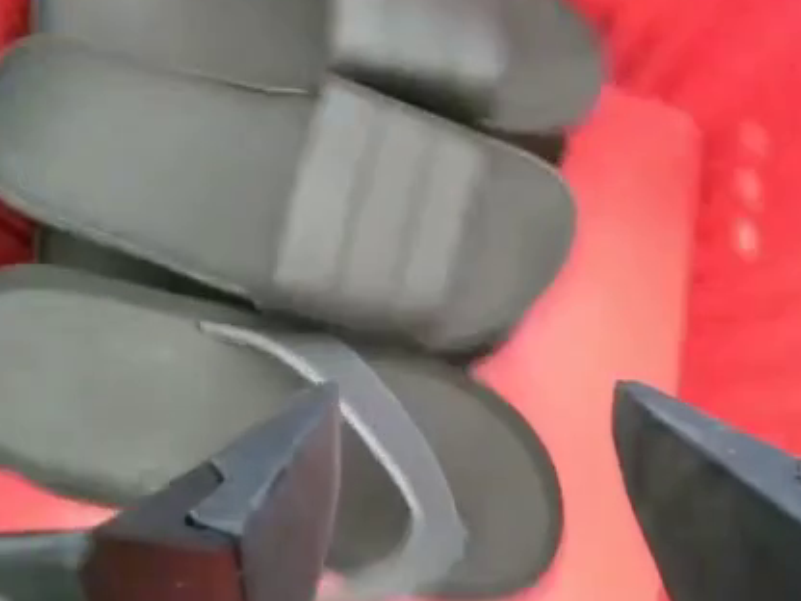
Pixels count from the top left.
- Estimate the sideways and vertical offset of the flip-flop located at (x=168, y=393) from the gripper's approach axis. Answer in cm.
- Left: 11.0 cm, then down: 6.5 cm
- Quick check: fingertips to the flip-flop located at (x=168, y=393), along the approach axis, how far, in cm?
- 11.9 cm
